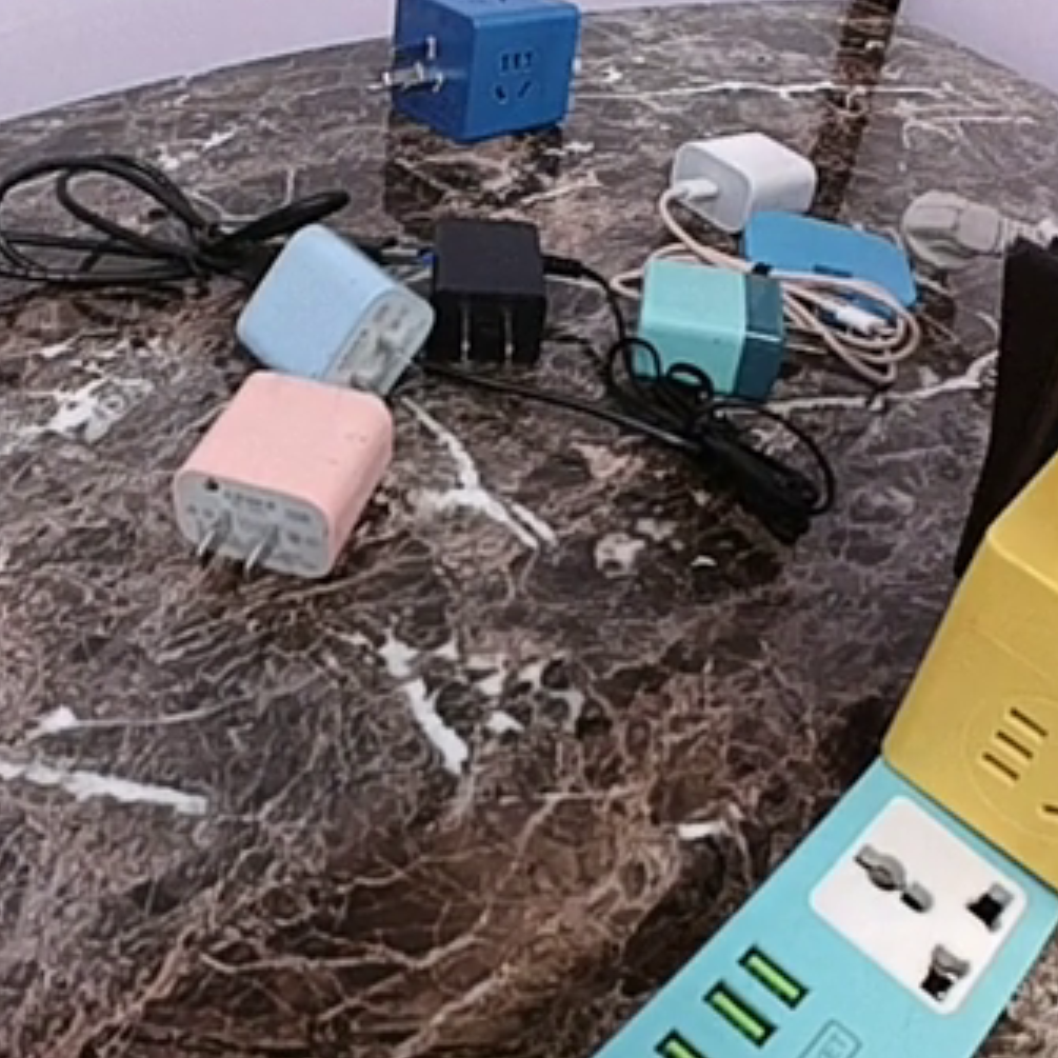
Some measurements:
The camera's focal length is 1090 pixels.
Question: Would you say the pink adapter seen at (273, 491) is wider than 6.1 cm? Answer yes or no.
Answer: No

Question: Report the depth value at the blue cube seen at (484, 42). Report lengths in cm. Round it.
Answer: 41 cm

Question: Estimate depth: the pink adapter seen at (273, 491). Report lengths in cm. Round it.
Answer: 24 cm

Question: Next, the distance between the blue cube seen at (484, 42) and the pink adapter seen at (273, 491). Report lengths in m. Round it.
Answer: 0.27 m

